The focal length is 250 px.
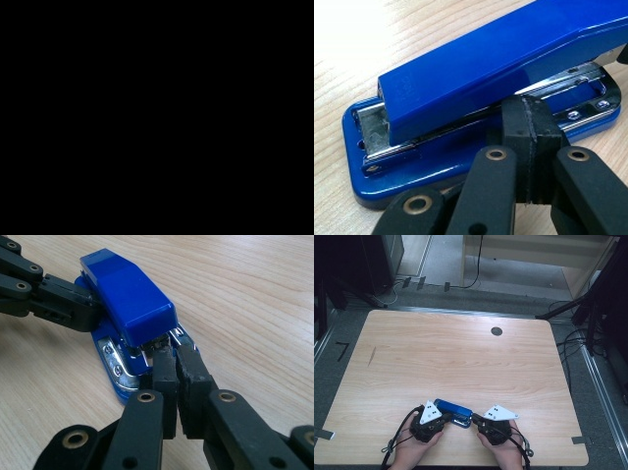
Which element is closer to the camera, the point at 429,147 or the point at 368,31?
the point at 429,147

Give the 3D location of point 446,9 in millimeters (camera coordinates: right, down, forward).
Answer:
(-18, -77, 178)

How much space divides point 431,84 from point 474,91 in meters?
0.015

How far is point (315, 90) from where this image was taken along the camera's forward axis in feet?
0.444

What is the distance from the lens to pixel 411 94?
0.285 ft

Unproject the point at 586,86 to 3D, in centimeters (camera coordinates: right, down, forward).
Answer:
(5.8, -1.6, 11.9)

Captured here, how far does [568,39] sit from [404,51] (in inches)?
4.05

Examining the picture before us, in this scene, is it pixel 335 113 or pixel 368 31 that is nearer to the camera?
pixel 335 113

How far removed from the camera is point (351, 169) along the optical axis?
10.1 cm

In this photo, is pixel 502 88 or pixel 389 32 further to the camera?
pixel 389 32

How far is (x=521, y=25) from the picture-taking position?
0.292ft

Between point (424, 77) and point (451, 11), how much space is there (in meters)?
0.107

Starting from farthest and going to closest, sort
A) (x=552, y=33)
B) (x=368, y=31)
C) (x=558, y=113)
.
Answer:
(x=368, y=31) > (x=558, y=113) > (x=552, y=33)

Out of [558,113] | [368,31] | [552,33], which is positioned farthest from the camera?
[368,31]

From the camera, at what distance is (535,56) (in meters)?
0.082

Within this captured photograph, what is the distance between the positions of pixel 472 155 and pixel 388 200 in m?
0.036

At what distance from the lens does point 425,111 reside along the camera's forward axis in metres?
0.083

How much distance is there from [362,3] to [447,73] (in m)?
0.128

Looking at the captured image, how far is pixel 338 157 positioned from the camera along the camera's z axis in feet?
0.379

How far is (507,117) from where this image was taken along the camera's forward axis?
0.074m

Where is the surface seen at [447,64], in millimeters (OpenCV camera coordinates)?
(-8, -19, 89)

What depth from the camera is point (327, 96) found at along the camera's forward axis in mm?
133

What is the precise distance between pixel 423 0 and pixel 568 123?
5.48 inches
